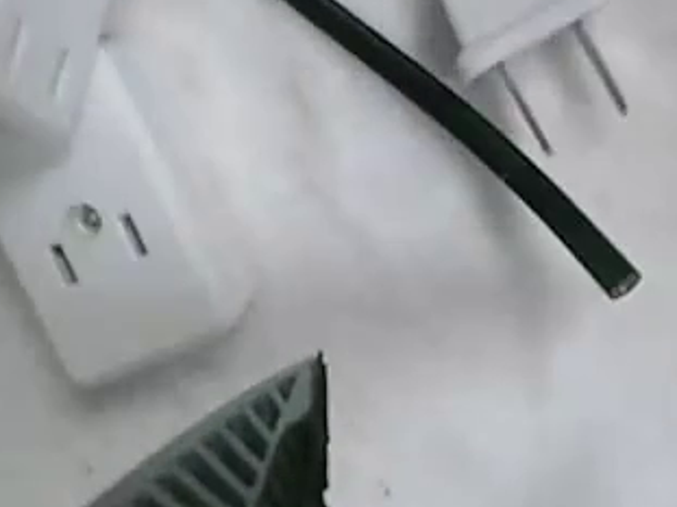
Question: Along the viewing direction, how far away is the spot at (438, 503)? I need it in inches. A rough figure will do.
Answer: 7 inches.

Question: Compute the depth of the spot at (340, 70) in camera coordinates. I need it in inches. A rough figure will do.
Answer: 6 inches.

Question: Depth reading at the spot at (81, 3)? I need it in inches. A rough figure will do.
Answer: 5 inches.

Question: Give the depth of the spot at (227, 458) relative to the camera. I need it in inches. A rough figure will do.
Answer: 4 inches.

Question: How far off is the spot at (99, 255) from whoever took this picture? I need it in inches. A rough figure will do.
Answer: 6 inches.

Question: Where along the depth axis is the spot at (514, 9), counting from the camera? I need it in inches. A rough figure will do.
Answer: 5 inches.

